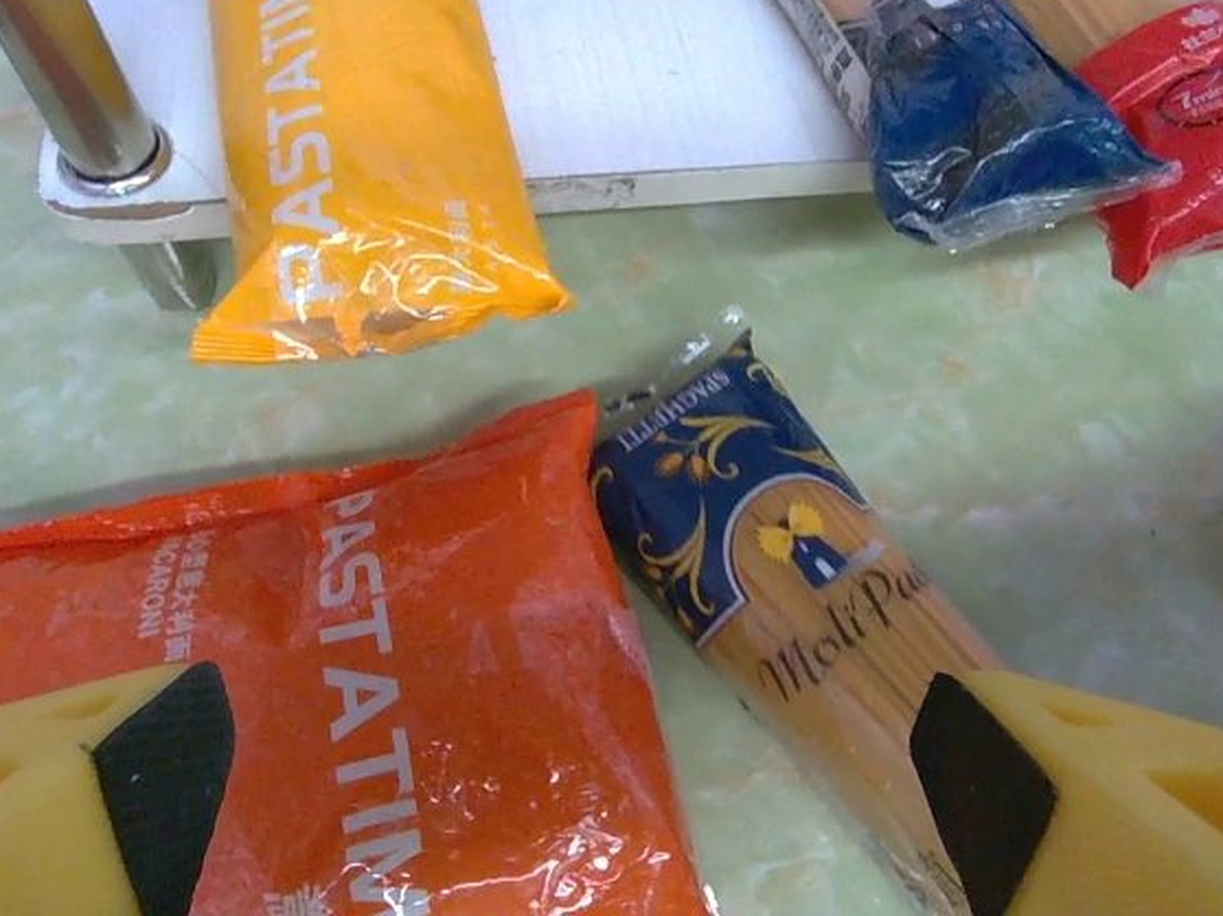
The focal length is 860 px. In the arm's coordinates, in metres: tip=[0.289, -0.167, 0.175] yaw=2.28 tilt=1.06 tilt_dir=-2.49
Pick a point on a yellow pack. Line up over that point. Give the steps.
Yellow pack: at (384, 226)
Spot straight below the gripper: (528, 780)
Error right in the image ≈ -0.041 m
Error up in the image ≈ 0.114 m
Image right, in the arm's axes = (cos(yaw), sin(yaw)) = (cos(2.28), sin(2.28)) = (-0.651, 0.759)
Image up, in the arm's axes = (-sin(yaw), cos(yaw)) = (-0.759, -0.651)
Move = error right × image right + error up × image up = -0.041 × (-0.651, 0.759) + 0.114 × (-0.759, -0.651) = (-0.060, -0.105) m
Target = tip + move = (0.289, -0.167) + (-0.060, -0.105) = (0.229, -0.272) m
Length of the move = √((-0.060)² + (-0.105)²) = 0.121 m
Already lined up (within 0.02 m)? 0.121 ≥ 0.02, so no
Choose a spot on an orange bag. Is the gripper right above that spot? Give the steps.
Orange bag: at (415, 621)
Spot straight below the gripper: (528, 780)
Error right in the image ≈ -0.027 m
Error up in the image ≈ 0.032 m
Image right, in the arm's axes = (cos(yaw), sin(yaw)) = (cos(2.28), sin(2.28)) = (-0.651, 0.759)
Image up, in the arm's axes = (-sin(yaw), cos(yaw)) = (-0.759, -0.651)
Move = error right × image right + error up × image up = -0.027 × (-0.651, 0.759) + 0.032 × (-0.759, -0.651) = (-0.007, -0.041) m
Target = tip + move = (0.289, -0.167) + (-0.007, -0.041) = (0.282, -0.208) m
Length of the move = √((-0.007)² + (-0.041)²) = 0.042 m
Lined up (within 0.02 m)? 0.042 ≥ 0.02, so no
